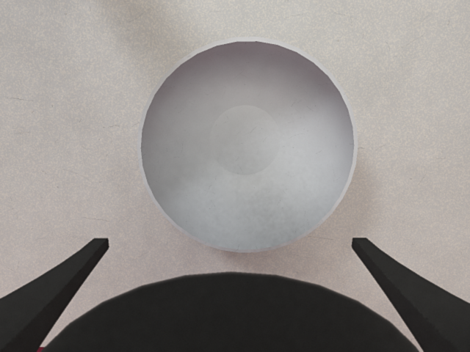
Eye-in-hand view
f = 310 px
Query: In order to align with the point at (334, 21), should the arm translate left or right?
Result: Right
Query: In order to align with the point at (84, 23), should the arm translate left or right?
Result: Left
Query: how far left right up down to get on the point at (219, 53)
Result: Left: 0.8 cm; up: 8.9 cm
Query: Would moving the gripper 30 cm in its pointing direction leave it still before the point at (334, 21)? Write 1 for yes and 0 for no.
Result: 0
